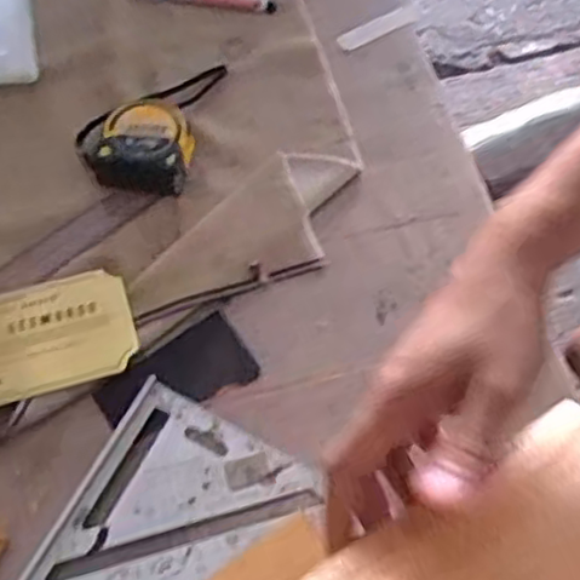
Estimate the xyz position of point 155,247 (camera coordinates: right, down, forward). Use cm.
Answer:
(-9.8, -3.1, 60.2)

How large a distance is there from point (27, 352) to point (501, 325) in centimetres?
33.3

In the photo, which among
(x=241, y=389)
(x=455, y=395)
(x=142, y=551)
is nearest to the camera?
(x=455, y=395)

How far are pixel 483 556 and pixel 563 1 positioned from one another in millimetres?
1712

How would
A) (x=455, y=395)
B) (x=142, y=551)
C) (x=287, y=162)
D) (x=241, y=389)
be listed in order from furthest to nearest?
(x=287, y=162) → (x=241, y=389) → (x=142, y=551) → (x=455, y=395)

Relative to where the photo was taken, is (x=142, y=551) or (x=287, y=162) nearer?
(x=142, y=551)

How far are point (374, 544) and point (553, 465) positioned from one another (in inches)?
3.84

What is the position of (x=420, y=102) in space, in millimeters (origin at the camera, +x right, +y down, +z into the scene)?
(106, -153, 670)

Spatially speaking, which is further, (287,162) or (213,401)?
(287,162)

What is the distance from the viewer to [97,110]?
658mm

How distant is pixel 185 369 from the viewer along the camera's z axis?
559mm

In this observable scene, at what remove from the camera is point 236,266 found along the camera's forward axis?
1.941 feet

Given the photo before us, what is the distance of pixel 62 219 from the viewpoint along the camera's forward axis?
0.621 metres

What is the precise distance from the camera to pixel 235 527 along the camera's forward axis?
1.698 feet

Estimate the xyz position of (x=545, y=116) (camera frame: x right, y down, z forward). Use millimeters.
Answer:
(497, -337, 1606)

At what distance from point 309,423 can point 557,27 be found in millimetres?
1506

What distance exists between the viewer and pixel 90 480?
52.5 cm

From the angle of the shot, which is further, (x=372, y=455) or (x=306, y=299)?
(x=306, y=299)

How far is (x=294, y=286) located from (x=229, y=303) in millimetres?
50

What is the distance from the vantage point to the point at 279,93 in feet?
2.223

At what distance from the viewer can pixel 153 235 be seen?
60.7 cm

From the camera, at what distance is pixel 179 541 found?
514mm

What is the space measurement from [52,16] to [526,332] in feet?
1.718
